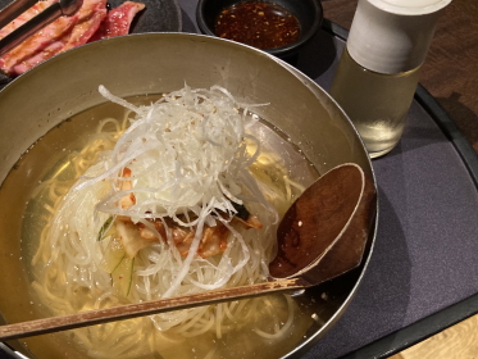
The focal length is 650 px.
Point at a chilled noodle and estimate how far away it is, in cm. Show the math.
Position in the image: (164, 225)
Endpoints: (87, 350), (241, 104)
Span in pixels = sqrt((241 - 87)**2 + (350 - 104)**2) = 290 px
Actual span ~ 14.2 cm
Depth = focal length * actual span / span in pixels = 650 * 14.2 / 290 = 31.8 cm
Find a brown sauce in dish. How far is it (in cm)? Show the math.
Position in the image: (258, 25)
Endpoints: (215, 21), (299, 28)
Span in pixels = sqrt((299 - 215)**2 + (28 - 21)**2) = 84 px
Actual span ~ 5.5 cm
Depth = focal length * actual span / span in pixels = 650 * 5.5 / 84 = 42.6 cm
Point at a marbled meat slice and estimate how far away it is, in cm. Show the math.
Position in the image: (67, 39)
Endpoints: (9, 75), (105, 3)
Span in pixels = sqrt((105 - 9)**2 + (75 - 3)**2) = 120 px
Actual span ~ 7.9 cm
Depth = focal length * actual span / span in pixels = 650 * 7.9 / 120 = 42.8 cm
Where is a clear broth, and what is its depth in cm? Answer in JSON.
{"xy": [171, 348], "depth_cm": 30.5}
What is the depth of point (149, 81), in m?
0.358
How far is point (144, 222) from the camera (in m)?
0.313
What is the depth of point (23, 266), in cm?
32.4
